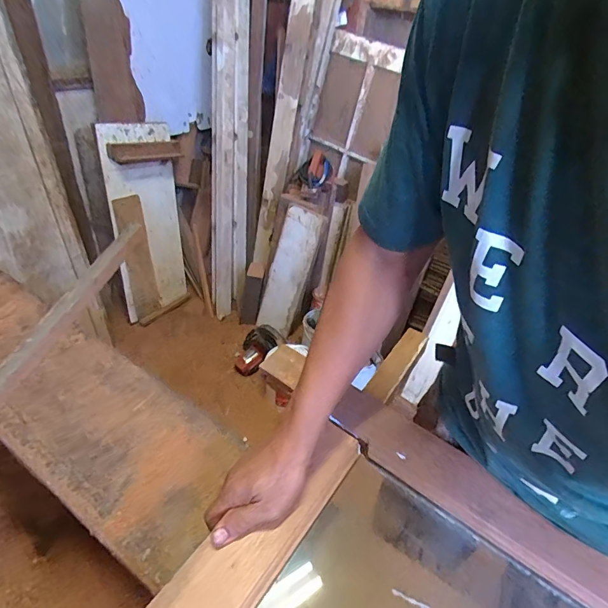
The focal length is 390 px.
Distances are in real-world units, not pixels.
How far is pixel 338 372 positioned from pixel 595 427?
9.92 inches

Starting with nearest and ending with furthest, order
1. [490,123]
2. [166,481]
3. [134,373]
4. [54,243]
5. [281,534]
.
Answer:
1. [490,123]
2. [281,534]
3. [166,481]
4. [134,373]
5. [54,243]

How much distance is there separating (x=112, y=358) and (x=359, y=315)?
473mm

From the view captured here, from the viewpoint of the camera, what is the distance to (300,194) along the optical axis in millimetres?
1703

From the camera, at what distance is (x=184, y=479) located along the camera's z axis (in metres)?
0.540

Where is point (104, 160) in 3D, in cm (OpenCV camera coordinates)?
(-79.4, -57.1, 156.0)

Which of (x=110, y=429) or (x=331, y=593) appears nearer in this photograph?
(x=331, y=593)

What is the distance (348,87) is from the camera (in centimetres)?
178.1

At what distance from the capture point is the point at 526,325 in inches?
10.76

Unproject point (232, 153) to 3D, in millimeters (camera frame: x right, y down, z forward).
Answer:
(-331, -695, 1809)

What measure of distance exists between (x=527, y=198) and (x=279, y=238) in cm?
161.2

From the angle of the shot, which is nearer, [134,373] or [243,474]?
[243,474]

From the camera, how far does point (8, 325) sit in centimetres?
72.1

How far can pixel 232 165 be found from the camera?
182.9 centimetres

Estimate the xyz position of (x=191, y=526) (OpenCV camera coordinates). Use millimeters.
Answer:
(-143, 283, 498)

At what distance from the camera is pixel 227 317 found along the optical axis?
6.639ft

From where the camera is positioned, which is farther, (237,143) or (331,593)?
(237,143)

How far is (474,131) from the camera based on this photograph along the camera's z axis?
0.259 meters

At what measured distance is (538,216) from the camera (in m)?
0.233

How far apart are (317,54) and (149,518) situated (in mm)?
1759

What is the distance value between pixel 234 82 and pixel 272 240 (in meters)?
0.699

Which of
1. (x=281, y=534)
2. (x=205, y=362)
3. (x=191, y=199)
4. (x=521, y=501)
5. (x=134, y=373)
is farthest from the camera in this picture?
(x=191, y=199)

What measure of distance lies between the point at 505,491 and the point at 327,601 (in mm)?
269
